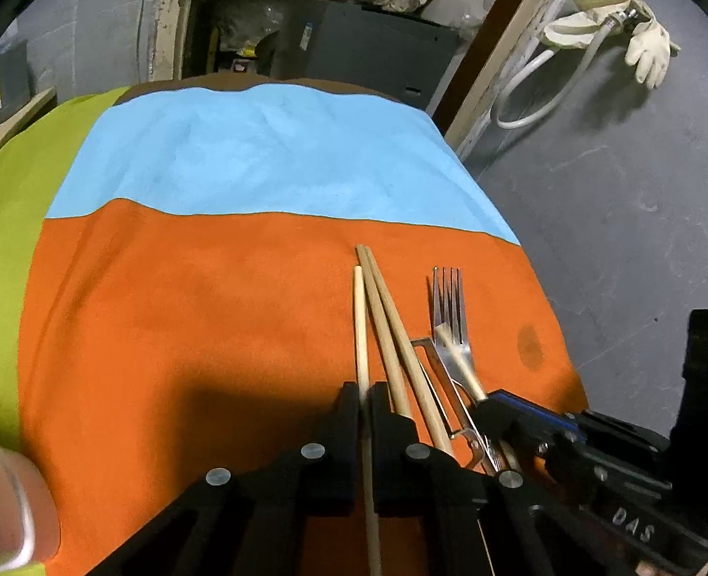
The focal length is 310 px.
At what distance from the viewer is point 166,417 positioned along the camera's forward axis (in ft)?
0.30

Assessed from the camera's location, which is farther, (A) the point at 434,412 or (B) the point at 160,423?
(A) the point at 434,412

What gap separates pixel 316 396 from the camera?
0.12m

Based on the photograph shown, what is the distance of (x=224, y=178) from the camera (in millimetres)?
165

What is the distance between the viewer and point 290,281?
0.475 feet

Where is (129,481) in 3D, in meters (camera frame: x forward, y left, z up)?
(0.074, 0.087, -0.070)

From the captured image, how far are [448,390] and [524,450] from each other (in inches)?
1.94

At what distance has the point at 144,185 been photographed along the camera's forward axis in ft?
0.46

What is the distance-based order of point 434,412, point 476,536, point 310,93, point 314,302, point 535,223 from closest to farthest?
point 476,536, point 434,412, point 314,302, point 310,93, point 535,223

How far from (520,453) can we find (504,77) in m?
0.77

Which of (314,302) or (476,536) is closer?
(476,536)

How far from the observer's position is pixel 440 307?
0.538 ft

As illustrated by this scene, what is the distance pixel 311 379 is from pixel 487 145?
838mm

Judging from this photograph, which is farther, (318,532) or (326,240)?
(326,240)

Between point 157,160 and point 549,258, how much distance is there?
77.8cm

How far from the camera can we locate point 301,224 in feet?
0.54

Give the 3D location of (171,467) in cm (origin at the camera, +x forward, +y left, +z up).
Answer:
(8.4, 6.9, -6.5)

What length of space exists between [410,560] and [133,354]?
0.472 ft

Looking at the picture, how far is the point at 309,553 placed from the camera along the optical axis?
0.266ft

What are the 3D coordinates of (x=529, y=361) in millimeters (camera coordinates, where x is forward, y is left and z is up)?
(167, -113, -45)

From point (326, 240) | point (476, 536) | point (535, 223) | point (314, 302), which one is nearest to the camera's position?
point (476, 536)

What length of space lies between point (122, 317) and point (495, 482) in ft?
0.49

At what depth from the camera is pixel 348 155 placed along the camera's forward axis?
0.685 feet
